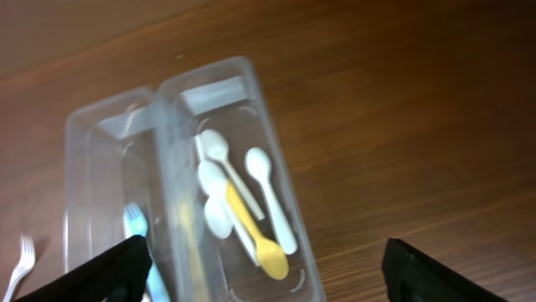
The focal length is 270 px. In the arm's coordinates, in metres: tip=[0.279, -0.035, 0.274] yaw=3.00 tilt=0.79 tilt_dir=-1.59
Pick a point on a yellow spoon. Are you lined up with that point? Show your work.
Yellow spoon: pixel (270, 255)
Where the gripper would land if lowered vertically: (292, 250)
Gap right in the picture ≈ -0.027 m
Gap up in the picture ≈ -0.006 m
Picture right, in the arm's axes = (cos(yaw), sin(yaw)) = (cos(3.00), sin(3.00)) = (-0.990, 0.141)
Picture up, in the arm's axes = (-sin(yaw), cos(yaw)) = (-0.141, -0.990)
Move = gap right · picture right + gap up · picture up = -0.027 · (-0.990, 0.141) + (-0.006) · (-0.141, -0.990) = (0.028, 0.002) m
New position = tip + move = (0.279, -0.035) + (0.028, 0.002) = (0.307, -0.033) m
Length of the move = √(0.028² + 0.002²) = 0.028 m
Lined up (within 0.02 m)? 0.028 ≥ 0.02, so no
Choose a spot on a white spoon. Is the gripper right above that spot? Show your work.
White spoon: pixel (257, 159)
Where the gripper would land if lowered vertically: (292, 250)
Gap right in the picture ≈ -0.047 m
Gap up in the picture ≈ 0.124 m
Picture right, in the arm's axes = (cos(yaw), sin(yaw)) = (cos(3.00), sin(3.00)) = (-0.990, 0.141)
Picture up, in the arm's axes = (-sin(yaw), cos(yaw)) = (-0.141, -0.990)
Move = gap right · picture right + gap up · picture up = -0.047 · (-0.990, 0.141) + 0.124 · (-0.141, -0.990) = (0.029, -0.129) m
New position = tip + move = (0.279, -0.035) + (0.029, -0.129) = (0.308, -0.164) m
Length of the move = √(0.029² + (-0.129)²) = 0.132 m
Lined up (within 0.02 m)? 0.132 ≥ 0.02, so no
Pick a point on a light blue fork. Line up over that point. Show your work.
Light blue fork: pixel (135, 221)
Where the gripper would land if lowered vertically: (292, 250)
Gap right in the picture ≈ -0.229 m
Gap up in the picture ≈ 0.037 m
Picture right, in the arm's axes = (cos(yaw), sin(yaw)) = (cos(3.00), sin(3.00)) = (-0.990, 0.141)
Picture up, in the arm's axes = (-sin(yaw), cos(yaw)) = (-0.141, -0.990)
Move = gap right · picture right + gap up · picture up = -0.229 · (-0.990, 0.141) + 0.037 · (-0.141, -0.990) = (0.221, -0.069) m
New position = tip + move = (0.279, -0.035) + (0.221, -0.069) = (0.500, -0.104) m
Length of the move = √(0.221² + (-0.069)²) = 0.232 m
Lined up already (within 0.02 m)? 0.232 ≥ 0.02, so no
